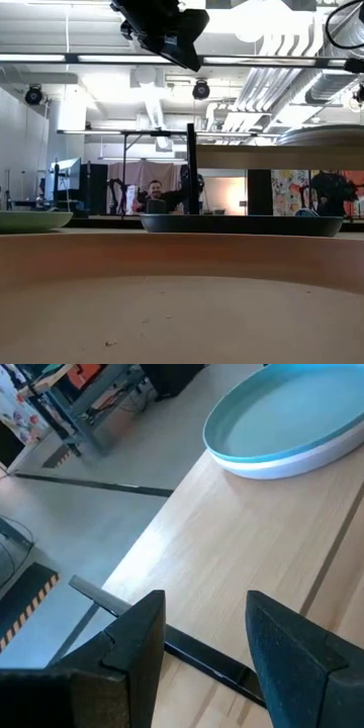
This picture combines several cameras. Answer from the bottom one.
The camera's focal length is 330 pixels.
Operator: How far is the point at (64, 417) to the grey-green plate at (298, 414), in centimeters? Digits only.
Robot: 337.8
Operator: Distance of the grey-green plate at (298, 414) from the lens, in centimeters? Digits only.
Robot: 35.4
Operator: Quick one: the point at (292, 557) or the point at (354, 397), which is farther out from the camera?
Robot: point at (354, 397)
